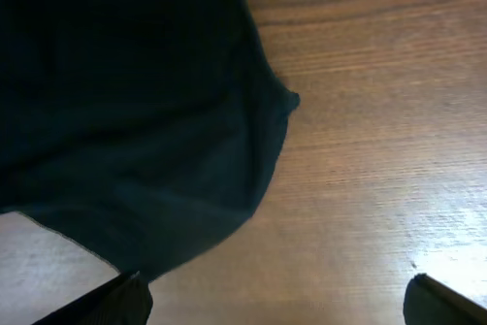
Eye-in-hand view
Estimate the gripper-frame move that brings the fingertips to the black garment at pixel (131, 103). Left 93 mm / up 29 mm / forward 127 mm.
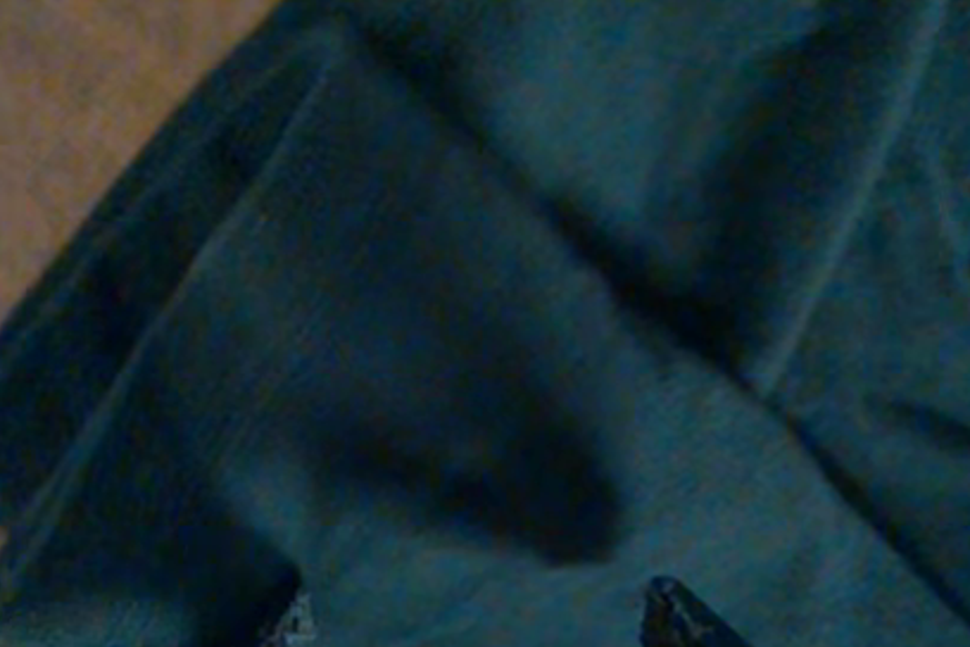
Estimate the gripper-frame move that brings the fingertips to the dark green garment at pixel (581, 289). Right 15 mm / up 29 mm / forward 36 mm.
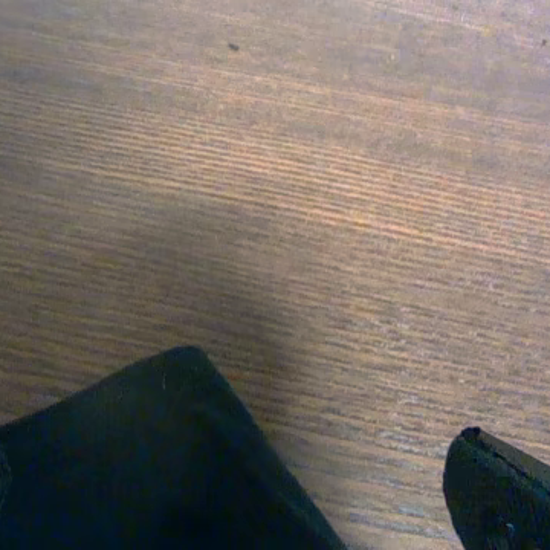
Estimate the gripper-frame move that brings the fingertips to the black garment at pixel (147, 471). Left 20 mm / down 32 mm / forward 26 mm.
